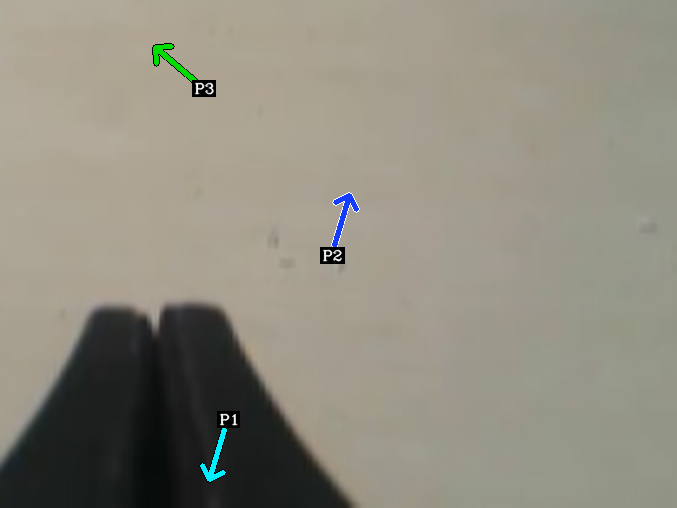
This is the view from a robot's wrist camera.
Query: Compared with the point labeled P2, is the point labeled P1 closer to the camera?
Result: Yes.
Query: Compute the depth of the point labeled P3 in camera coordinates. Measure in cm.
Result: Around 51.8 cm.
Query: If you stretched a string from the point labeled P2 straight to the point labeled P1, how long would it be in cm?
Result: Around 36.3 cm.
